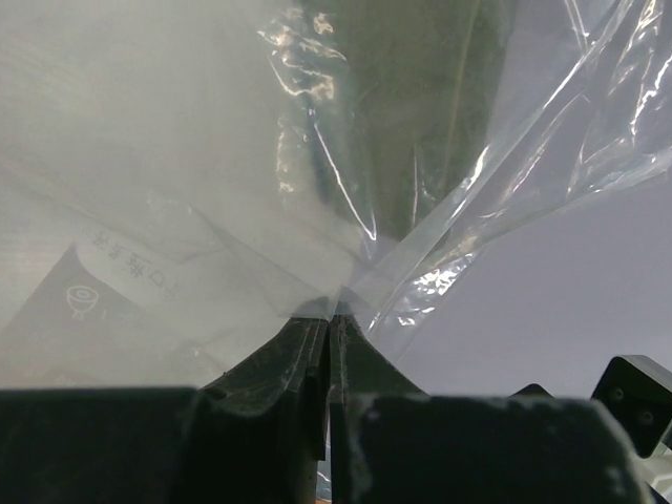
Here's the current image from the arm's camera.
Operator: Depth reading at the surface at (566, 215)?
Options: 0.121 meters | 0.387 meters | 0.216 meters | 0.693 meters
Robot: 0.387 meters
Operator: Of the surface at (398, 187) and the surface at (91, 320), which has the smaller depth?
Options: the surface at (91, 320) | the surface at (398, 187)
Robot: the surface at (91, 320)
Operator: Looking at this photo, what's the depth of the surface at (291, 475)?
Options: 0.067 meters | 0.044 meters
Robot: 0.067 meters
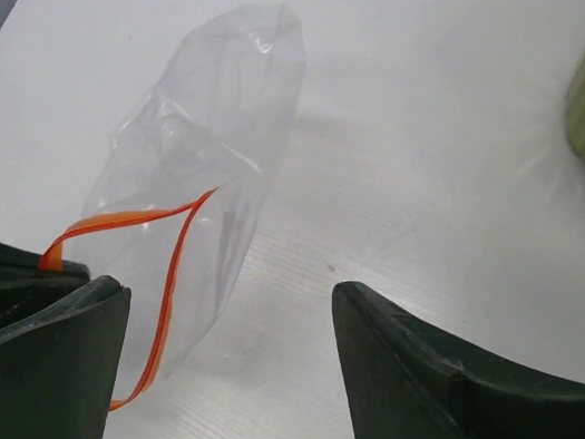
Operator: Depth reading at the surface at (139, 206)?
Options: 0.459 meters | 0.282 meters
Robot: 0.459 meters
Operator: Of the surface at (501, 399) and the surface at (75, 162), which has the smaller depth?
Options: the surface at (501, 399) | the surface at (75, 162)
Robot: the surface at (501, 399)
Operator: Looking at this photo, what's the depth of the surface at (371, 158)?
Options: 0.044 meters | 0.203 meters | 0.095 meters | 0.437 meters
Robot: 0.437 meters
